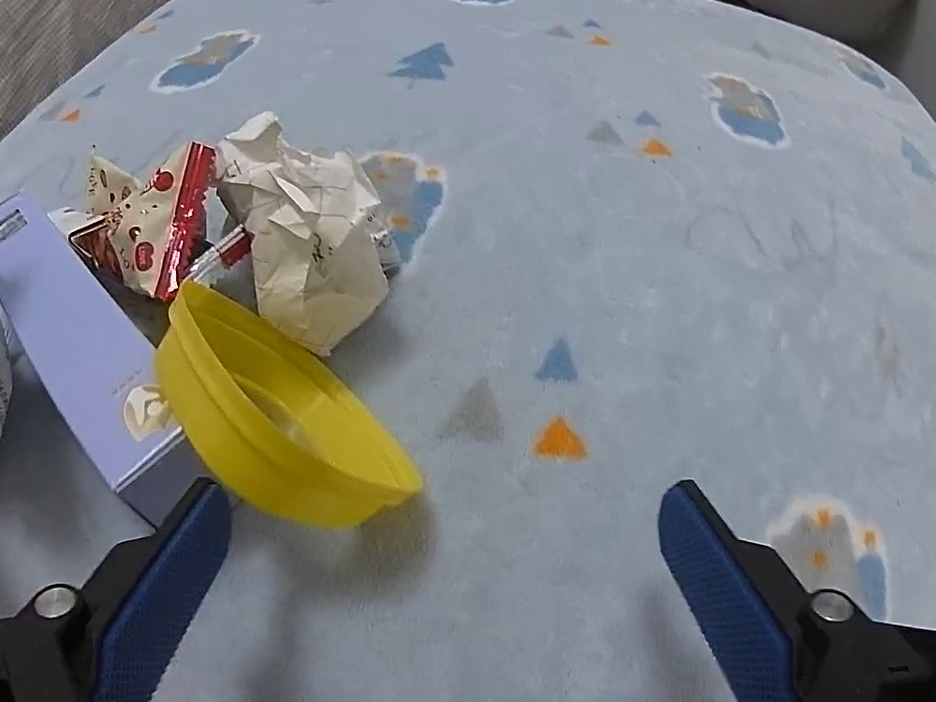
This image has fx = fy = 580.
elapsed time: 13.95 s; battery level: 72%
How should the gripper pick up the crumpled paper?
Close gently around its sides so it isn't squashed or torn.
depth of the red-and-white wrapper near (153, 226)
144mm or so.
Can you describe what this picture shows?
A gripper with two blue-padded fingers is over a pale blue patterned fabric surface, with a yellow round container or lid, a lavender box, crumpled paper and a shiny wrapper on the left.
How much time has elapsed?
13.95 s
What's the camera's distance to the lavender box near (92, 348)?
Roughly 134mm.
